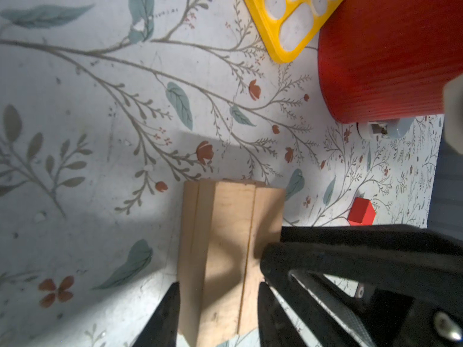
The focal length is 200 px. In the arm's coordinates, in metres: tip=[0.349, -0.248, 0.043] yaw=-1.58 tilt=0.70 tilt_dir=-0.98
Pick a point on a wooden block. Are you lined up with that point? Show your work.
Wooden block: pixel (270, 197)
Where the gripper would land if lowered straight down: (216, 295)
Error right in the image ≈ 0.035 m
Error up in the image ≈ 0.040 m
Image right, in the arm's axes = (cos(yaw), sin(yaw)) = (cos(-1.58), sin(-1.58)) = (-0.009, -1.000)
Image up, in the arm's axes = (-sin(yaw), cos(yaw)) = (1.000, -0.009)
Move = error right × image right + error up × image up = 0.035 × (-0.009, -1.000) + 0.040 × (1.000, -0.009) = (0.040, -0.035) m
New position = tip + move = (0.349, -0.248) + (0.040, -0.035) = (0.389, -0.283) m
Length of the move = √(0.040² + (-0.035)²) = 0.053 m
Lined up (within 0.02 m)? 0.053 ≥ 0.02, so no
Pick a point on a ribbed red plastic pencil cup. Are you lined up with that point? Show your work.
Ribbed red plastic pencil cup: pixel (394, 47)
Where the gripper would land if lowered straight down: (216, 295)
Error right in the image ≈ 0.122 m
Error up in the image ≈ 0.127 m
Image right, in the arm's axes = (cos(yaw), sin(yaw)) = (cos(-1.58), sin(-1.58)) = (-0.009, -1.000)
Image up, in the arm's axes = (-sin(yaw), cos(yaw)) = (1.000, -0.009)
Move = error right × image right + error up × image up = 0.122 × (-0.009, -1.000) + 0.127 × (1.000, -0.009) = (0.126, -0.123) m
New position = tip + move = (0.349, -0.248) + (0.126, -0.123) = (0.475, -0.371) m
Length of the move = √(0.126² + (-0.123)²) = 0.176 m
Lined up (within 0.02 m)? 0.176 ≥ 0.02, so no
